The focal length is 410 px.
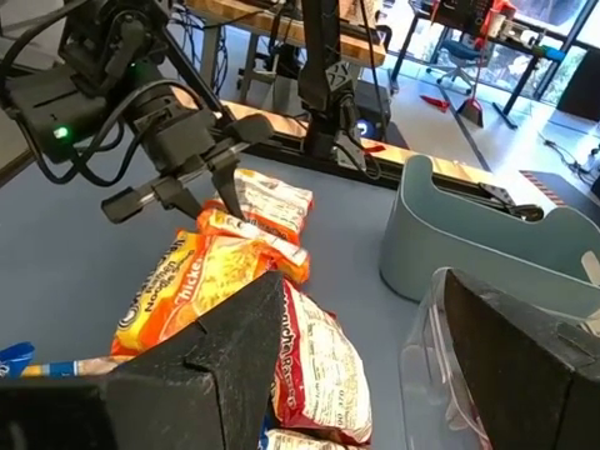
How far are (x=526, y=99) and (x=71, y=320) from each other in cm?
513.7

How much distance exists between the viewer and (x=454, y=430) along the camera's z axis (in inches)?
12.48

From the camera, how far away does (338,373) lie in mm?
301

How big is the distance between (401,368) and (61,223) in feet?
1.277

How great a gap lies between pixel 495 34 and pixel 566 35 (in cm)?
100.4

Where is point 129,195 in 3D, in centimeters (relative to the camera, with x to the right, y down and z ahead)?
(-15.4, -2.7, 38.6)

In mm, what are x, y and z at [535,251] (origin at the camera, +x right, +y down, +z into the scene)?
(347, 40, 573)

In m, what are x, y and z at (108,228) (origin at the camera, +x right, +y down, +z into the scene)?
(-0.210, 0.003, 0.468)

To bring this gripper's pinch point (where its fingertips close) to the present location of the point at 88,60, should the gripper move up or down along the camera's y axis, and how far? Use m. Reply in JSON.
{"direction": "up", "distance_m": 0.158}

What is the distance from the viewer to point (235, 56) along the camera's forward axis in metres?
2.918

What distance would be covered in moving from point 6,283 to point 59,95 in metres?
0.173

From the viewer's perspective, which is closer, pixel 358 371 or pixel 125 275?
pixel 358 371

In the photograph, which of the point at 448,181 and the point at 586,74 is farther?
the point at 586,74

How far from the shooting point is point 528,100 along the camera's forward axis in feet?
14.494

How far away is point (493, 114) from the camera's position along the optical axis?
4376 mm

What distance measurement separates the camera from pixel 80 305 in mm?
384

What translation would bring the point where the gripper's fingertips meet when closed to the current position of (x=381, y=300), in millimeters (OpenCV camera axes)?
(77, 71, 370)

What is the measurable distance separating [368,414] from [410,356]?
0.407 ft

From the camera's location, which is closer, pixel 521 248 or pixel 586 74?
pixel 521 248

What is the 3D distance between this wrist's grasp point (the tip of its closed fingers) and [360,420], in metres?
0.232

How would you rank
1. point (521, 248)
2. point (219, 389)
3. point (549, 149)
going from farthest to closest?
point (549, 149), point (521, 248), point (219, 389)

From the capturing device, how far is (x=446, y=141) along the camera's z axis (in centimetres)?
328.6

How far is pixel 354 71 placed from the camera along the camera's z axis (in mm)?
627

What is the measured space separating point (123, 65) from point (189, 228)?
197mm

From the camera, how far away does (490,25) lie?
3621mm

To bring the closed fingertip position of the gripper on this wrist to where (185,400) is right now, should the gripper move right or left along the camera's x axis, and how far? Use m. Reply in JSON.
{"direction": "left", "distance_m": 0.034}

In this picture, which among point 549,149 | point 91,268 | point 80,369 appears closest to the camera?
point 80,369
